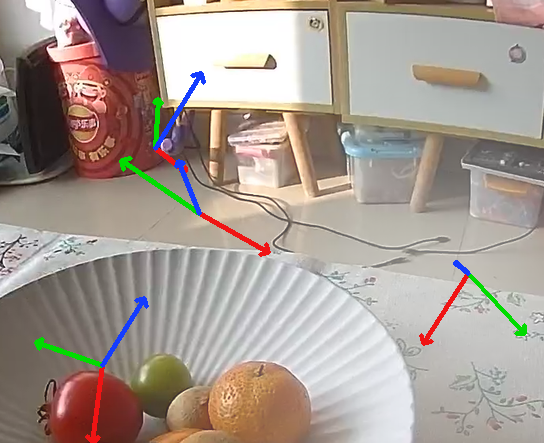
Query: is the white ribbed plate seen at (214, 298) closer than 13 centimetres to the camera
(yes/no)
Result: No
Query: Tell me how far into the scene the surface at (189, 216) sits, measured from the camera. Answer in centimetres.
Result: 118.4 centimetres
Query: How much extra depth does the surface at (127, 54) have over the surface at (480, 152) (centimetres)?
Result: 21.0 centimetres
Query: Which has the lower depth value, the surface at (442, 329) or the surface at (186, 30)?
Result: The surface at (442, 329)
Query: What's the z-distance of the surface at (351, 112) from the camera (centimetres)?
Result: 108.6 centimetres
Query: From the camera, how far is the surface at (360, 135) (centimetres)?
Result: 118.0 centimetres
